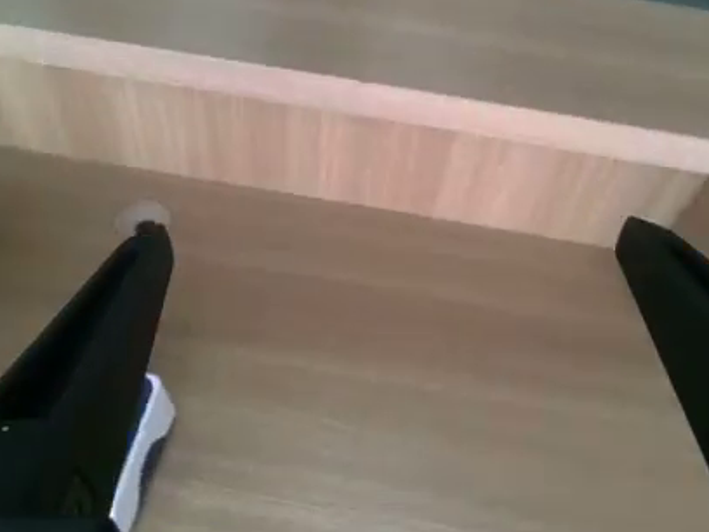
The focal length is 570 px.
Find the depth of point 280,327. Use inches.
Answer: That's 21.0 in.
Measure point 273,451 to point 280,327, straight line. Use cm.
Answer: It's about 11.8 cm.
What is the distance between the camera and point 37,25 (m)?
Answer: 0.325 m, roughly.
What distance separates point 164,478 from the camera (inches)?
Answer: Its depth is about 17.3 in.
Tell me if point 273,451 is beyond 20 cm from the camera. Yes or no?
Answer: yes
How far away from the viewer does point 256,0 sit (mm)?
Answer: The camera is 367 mm from point 256,0.
